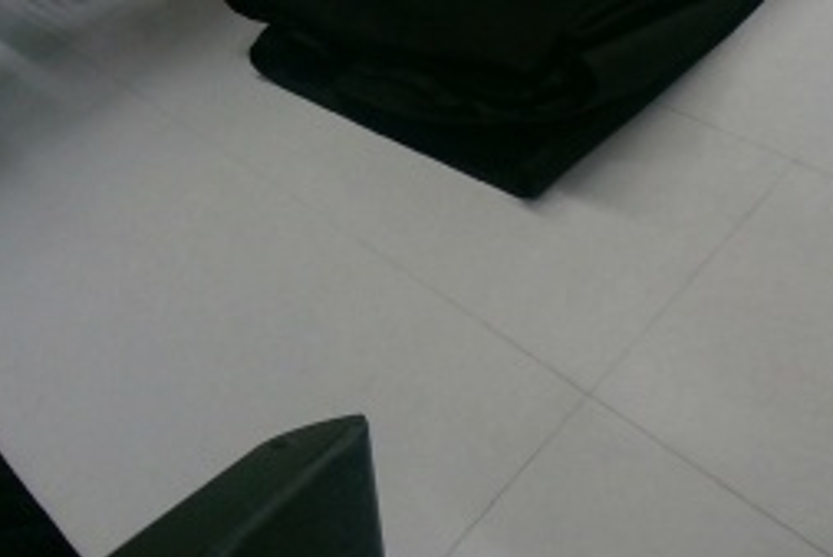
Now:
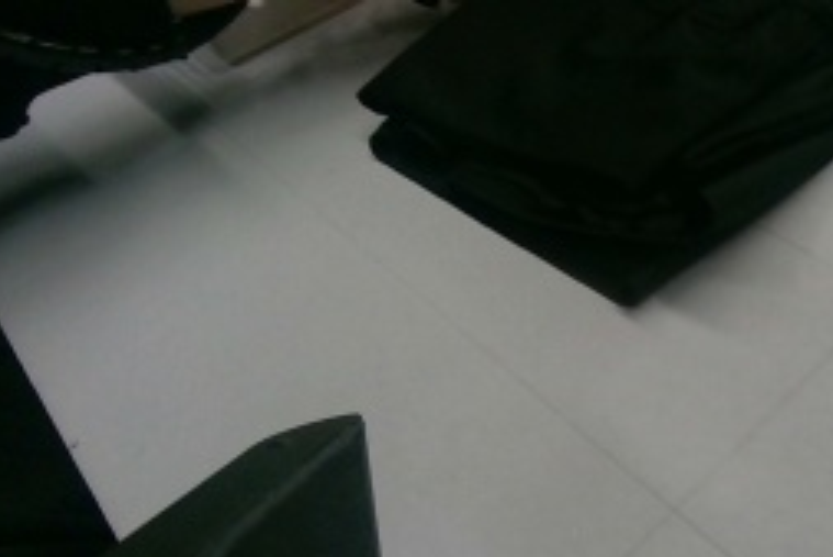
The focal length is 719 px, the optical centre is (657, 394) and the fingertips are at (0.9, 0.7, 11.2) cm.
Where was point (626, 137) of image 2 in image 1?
[512, 19]
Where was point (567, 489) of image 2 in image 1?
[481, 386]
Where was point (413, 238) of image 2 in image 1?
[307, 155]
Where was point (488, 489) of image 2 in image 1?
[402, 396]
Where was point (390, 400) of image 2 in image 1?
[296, 320]
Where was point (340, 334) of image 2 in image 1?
[240, 261]
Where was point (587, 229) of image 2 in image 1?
[478, 120]
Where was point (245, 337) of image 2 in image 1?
[139, 275]
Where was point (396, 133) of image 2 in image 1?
[279, 44]
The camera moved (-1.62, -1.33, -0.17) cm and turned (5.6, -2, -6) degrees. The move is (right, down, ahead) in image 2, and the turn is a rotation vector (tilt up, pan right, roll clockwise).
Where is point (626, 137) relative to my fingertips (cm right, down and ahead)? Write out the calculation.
Match in image 1: (512, 19)
Lens distortion: small
Without the rotation = (512, 19) rotated by (-5.6, 2, 6) degrees = (578, 95)
Parallax in x = 578 - 626 = -48 px
Pixels from centre = 578 - 657 = -79 px
Depth = (focal length * move right - pixels from centre * move ahead) / parallax = (719 * (-1.62) - (-79) * (-0.17)) / (-48) = (-1164.78 - 13.43) / (-48) = -1178.21 / (-48) = 24.5 cm
Right of the camera = (x - centre x) * depth / focal length = (626 - 657) * 24.5 / 719 = -1.1 cm
Down from the camera = (y - centre y) * depth / focal length = (137 - 394) * 24.5 / 719 = -8.8 cm
From the fingertips = (right, down, depth) - fingertips = (-1.1, -8.8, 24.5) - (0.9, 0.7, 11.2) = (-2.0, -9.5, 13.3) cm
Between the fingers? no
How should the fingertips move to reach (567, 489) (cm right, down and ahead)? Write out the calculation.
Match in image 1: (481, 386)
Lens distortion: small
Without the rotation = (481, 386) rotated by (-5.6, 2, 6) degrees = (505, 439)
Parallax in x = 505 - 567 = -62 px
Pixels from centre = 505 - 657 = -152 px
Depth = (focal length * move right - pixels from centre * move ahead) / parallax = (719 * (-1.62) - (-152) * (-0.17)) / (-62) = (-1164.78 - 25.84) / (-62) = -1190.62 / (-62) = 19.2 cm
Right of the camera = (x - centre x) * depth / focal length = (567 - 657) * 19.2 / 719 = -2.4 cm
Down from the camera = (y - centre y) * depth / focal length = (489 - 394) * 19.2 / 719 = 2.5 cm
From the fingertips = (right, down, depth) - fingertips = (-2.4, 2.5, 19.2) - (0.9, 0.7, 11.2) = (-3.3, 1.8, 8.0) cm
Between the fingers? no
